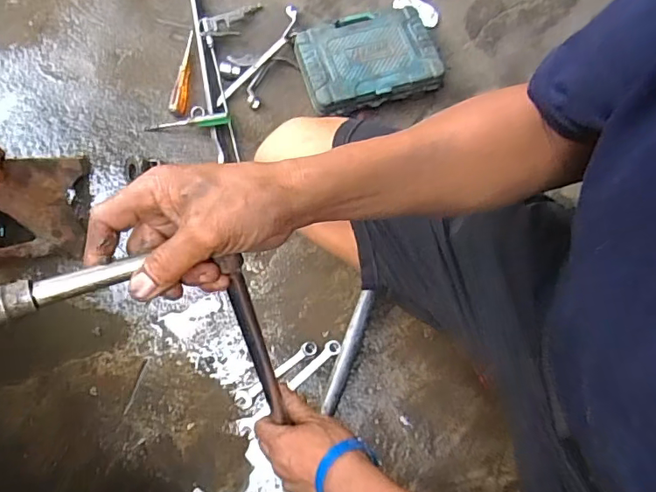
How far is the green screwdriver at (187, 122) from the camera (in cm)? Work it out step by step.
Edges: (144, 131), (230, 117)
Physical size across the view ~ 16.0 cm
Apparent size = sqrt((230 - 144)**2 + (131 - 117)**2) = 87 px
Focal length ~ 500 px
Distance = focal length * physical size / apparent size = 500 * 16.0 / 87 = 92.0 cm
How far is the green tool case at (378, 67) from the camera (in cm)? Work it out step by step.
Edges: (304, 82), (436, 44)
Physical size across the view ~ 26.1 cm
Apparent size = sqrt((436 - 304)**2 + (82 - 44)**2) = 137 px
Distance = focal length * physical size / apparent size = 500 * 26.1 / 137 = 95.3 cm
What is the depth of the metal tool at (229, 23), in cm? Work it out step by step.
Edges: (199, 25), (262, 8)
Physical size across the view ~ 13.1 cm
Apparent size = sqrt((262 - 199)**2 + (25 - 8)**2) = 65 px
Distance = focal length * physical size / apparent size = 500 * 13.1 / 65 = 100.8 cm
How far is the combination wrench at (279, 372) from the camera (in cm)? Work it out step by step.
Edges: (244, 401), (316, 345)
Physical size across the view ~ 14.2 cm
Apparent size = sqrt((316 - 244)**2 + (401 - 345)**2) = 91 px
Distance = focal length * physical size / apparent size = 500 * 14.2 / 91 = 78.0 cm
